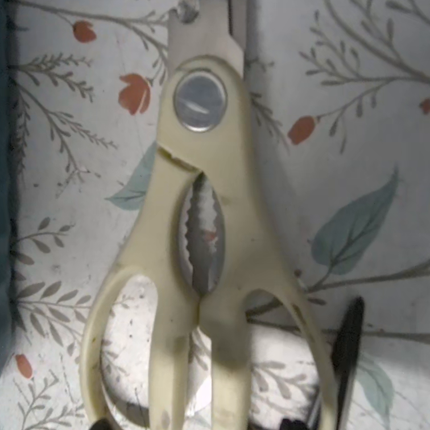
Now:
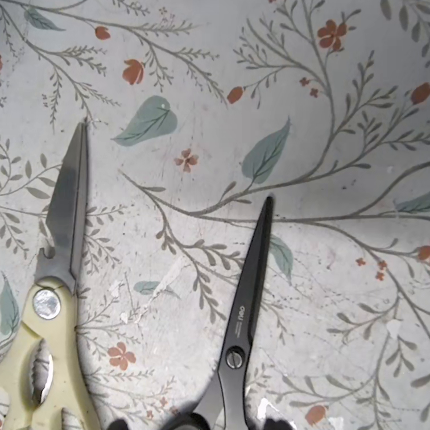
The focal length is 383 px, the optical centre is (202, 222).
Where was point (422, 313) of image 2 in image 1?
out of view
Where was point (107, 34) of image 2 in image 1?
[91, 34]
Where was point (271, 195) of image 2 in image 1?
[360, 296]
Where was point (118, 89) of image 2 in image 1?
[112, 122]
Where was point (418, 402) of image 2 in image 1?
out of view
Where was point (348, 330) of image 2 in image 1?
out of view
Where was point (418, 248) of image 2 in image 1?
out of view
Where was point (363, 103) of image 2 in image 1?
out of view
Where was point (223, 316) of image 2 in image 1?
out of view
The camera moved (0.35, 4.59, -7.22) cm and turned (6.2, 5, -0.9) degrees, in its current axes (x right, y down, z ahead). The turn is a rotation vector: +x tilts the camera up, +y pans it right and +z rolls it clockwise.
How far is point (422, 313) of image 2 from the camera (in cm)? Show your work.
Match in image 1: out of view, so can't triangulate
Depth ≈ 18.3 cm
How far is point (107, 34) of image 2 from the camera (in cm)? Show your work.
Match in image 1: (91, 34)
Lens distortion: small, but non-square pixels can throw off triangulation
Depth ≈ 19.5 cm
